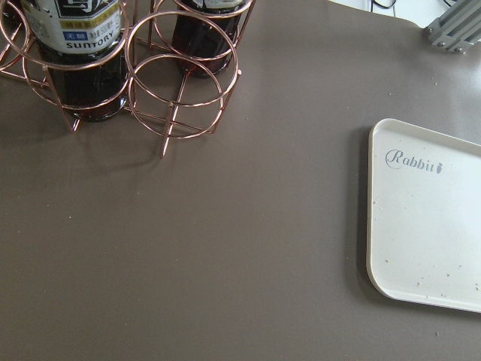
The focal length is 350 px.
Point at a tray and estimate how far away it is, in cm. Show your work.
Location: (425, 172)
Endpoints: (423, 128), (423, 303)
Apparent size = 303 - 128 = 175 px
Physical size ≈ 22.1 cm
Distance from the camera = focal length · physical size / apparent size = 350 · 22.1 / 175 = 44.2 cm
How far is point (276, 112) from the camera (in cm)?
41.6
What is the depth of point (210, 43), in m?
0.339
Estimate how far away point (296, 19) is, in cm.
46.5
